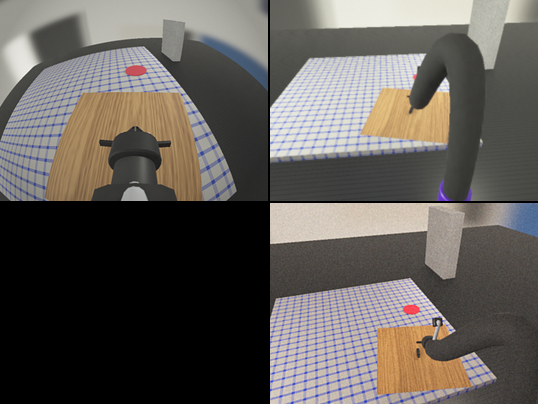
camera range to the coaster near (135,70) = 45 centimetres.
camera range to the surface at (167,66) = 191 centimetres.
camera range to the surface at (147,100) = 32 centimetres.
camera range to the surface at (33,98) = 37 centimetres.
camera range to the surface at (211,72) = 175 centimetres.
